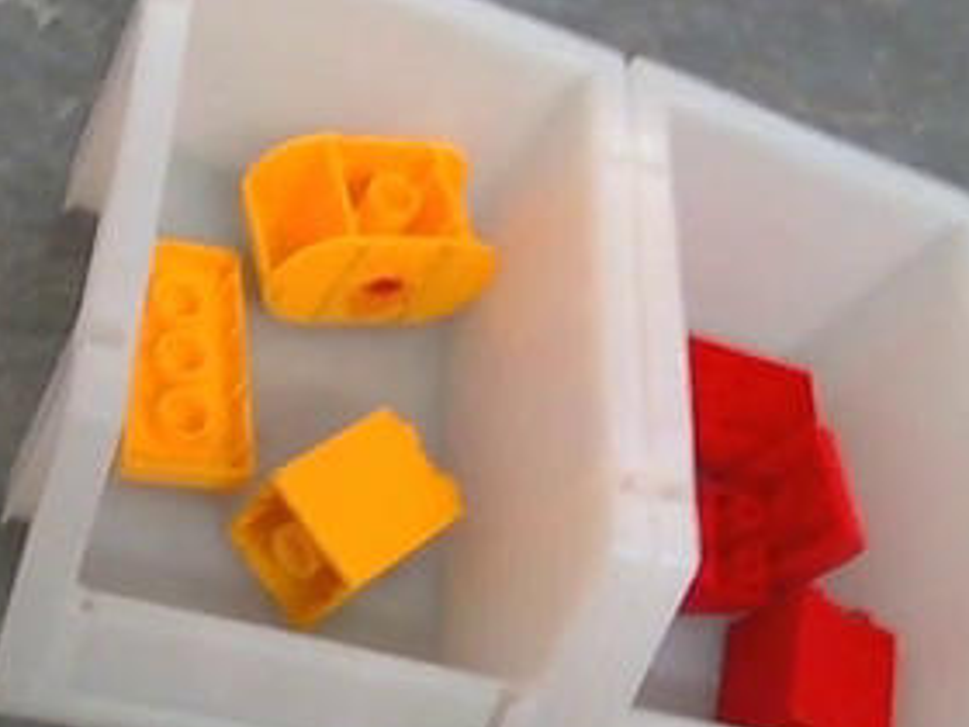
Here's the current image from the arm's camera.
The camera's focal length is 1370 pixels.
### Suppose the picture is reflected across a vertical line. Would the small orange-yellow studded plastic brick seen at [185, 437] then sit to the left or right of the block seen at [361, 237]?
a: left
b: right
b: right

### Suppose the small orange-yellow studded plastic brick seen at [185, 437] gets carried past the block seen at [361, 237] to its far side. Would it go left or right across the image?
a: left
b: right
b: right

